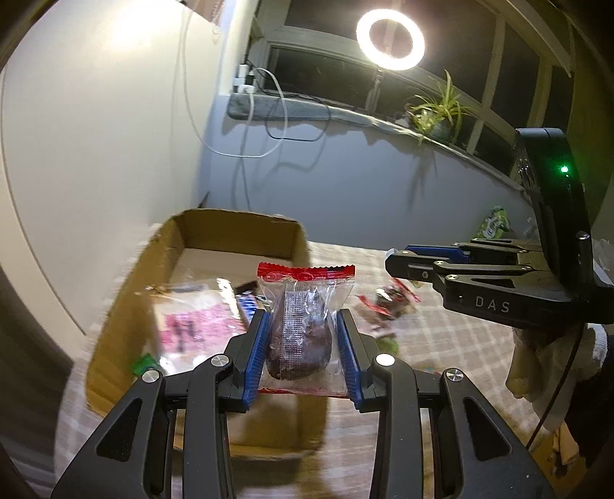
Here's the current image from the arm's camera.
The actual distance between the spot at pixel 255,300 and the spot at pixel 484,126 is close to 201.5 centimetres.
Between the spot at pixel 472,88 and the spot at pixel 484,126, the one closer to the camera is the spot at pixel 472,88.
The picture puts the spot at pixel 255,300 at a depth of 23.9 centimetres.
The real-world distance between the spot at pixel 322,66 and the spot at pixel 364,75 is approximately 26.3 centimetres.
